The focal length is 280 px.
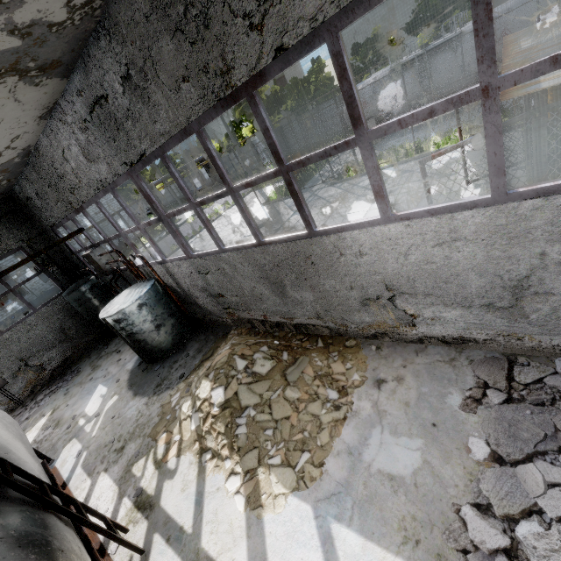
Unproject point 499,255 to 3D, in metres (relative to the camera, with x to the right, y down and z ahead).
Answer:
(2.82, -0.32, 3.62)

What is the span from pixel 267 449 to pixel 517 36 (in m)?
14.8

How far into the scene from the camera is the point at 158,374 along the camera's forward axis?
8594 mm

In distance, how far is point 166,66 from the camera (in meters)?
4.25

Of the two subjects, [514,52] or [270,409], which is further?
[514,52]

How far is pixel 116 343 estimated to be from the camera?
1221cm

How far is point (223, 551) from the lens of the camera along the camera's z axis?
4.04m

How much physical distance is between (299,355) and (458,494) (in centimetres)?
341

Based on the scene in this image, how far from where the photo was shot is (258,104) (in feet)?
13.0

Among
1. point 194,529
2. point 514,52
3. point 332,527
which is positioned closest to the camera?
point 332,527

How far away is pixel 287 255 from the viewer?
5.59m

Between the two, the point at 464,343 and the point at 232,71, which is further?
the point at 464,343

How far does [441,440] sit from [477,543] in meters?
1.10

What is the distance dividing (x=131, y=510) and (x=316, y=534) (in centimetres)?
373

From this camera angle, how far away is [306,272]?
562 cm

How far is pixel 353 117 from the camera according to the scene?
137 inches

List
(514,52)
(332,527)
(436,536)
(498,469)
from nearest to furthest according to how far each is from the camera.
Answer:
(436,536) → (498,469) → (332,527) → (514,52)

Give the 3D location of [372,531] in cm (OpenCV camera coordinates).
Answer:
(115, 312, 349)

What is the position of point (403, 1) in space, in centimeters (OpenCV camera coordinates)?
(2975, -6743, 6775)

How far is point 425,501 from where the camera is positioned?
3.49 metres

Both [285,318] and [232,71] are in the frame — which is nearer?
[232,71]

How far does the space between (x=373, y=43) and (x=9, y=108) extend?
35739mm

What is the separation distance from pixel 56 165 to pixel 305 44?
26.7ft
